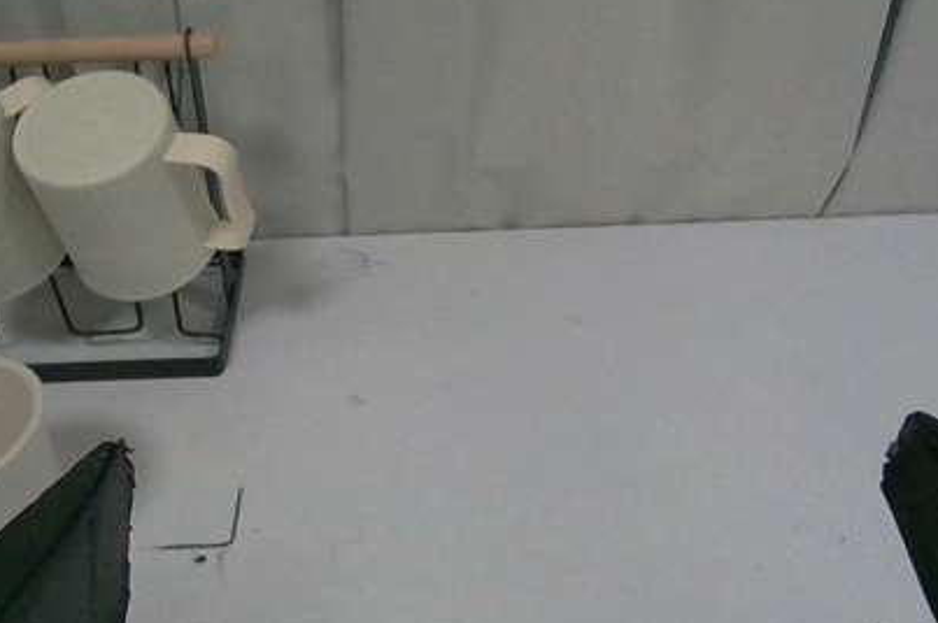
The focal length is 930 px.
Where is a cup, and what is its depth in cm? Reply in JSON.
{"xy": [112, 170], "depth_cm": 42.3}
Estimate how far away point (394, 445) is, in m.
0.476
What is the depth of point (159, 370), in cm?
52.4
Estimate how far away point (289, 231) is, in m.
0.653
